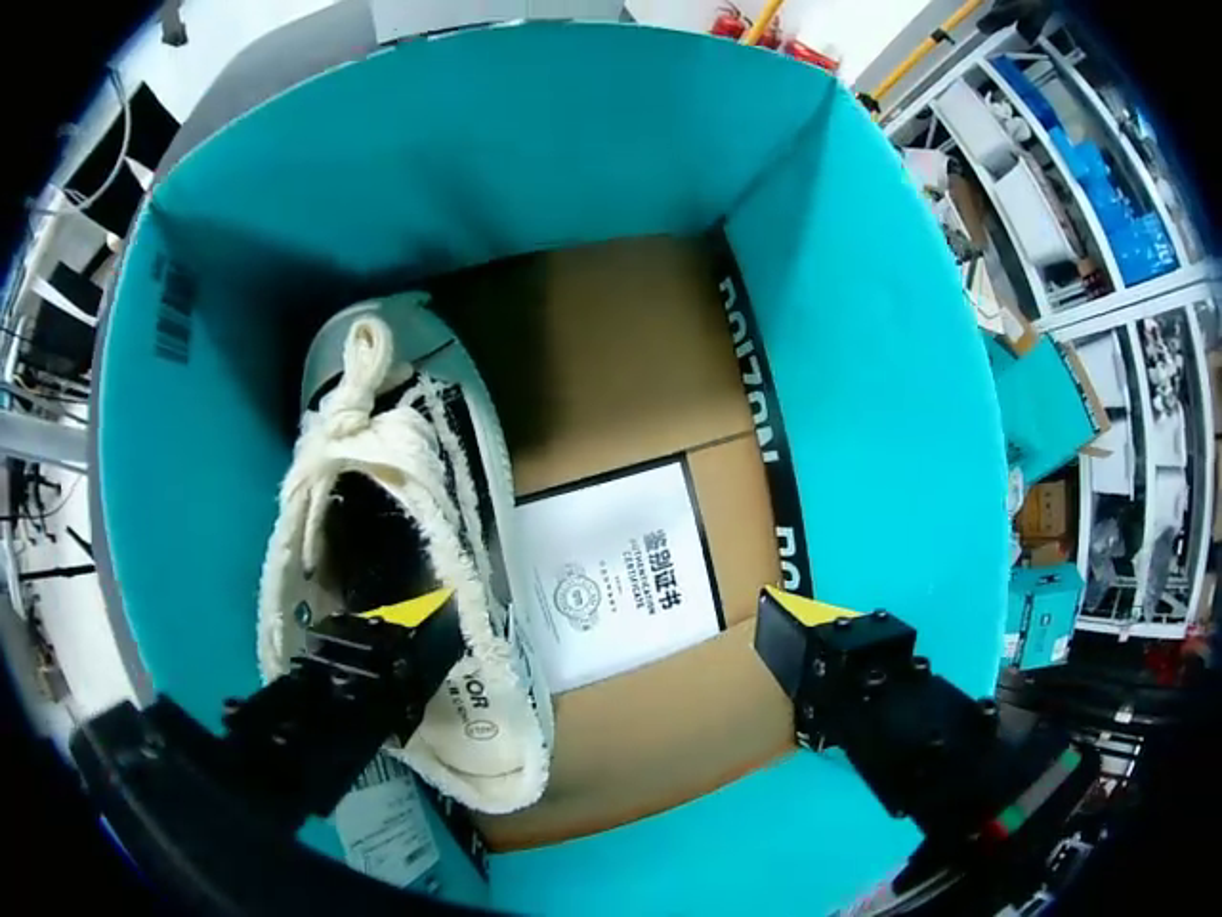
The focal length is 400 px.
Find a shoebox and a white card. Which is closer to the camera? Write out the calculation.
Shoebox: at (841, 381), depth: about 16.7 cm
White card: at (613, 572), depth: about 21.9 cm
Comparison: 16.7 < 21.9
Closer: shoebox
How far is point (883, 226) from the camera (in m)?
0.117
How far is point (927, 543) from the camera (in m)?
0.133
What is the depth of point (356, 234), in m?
0.136
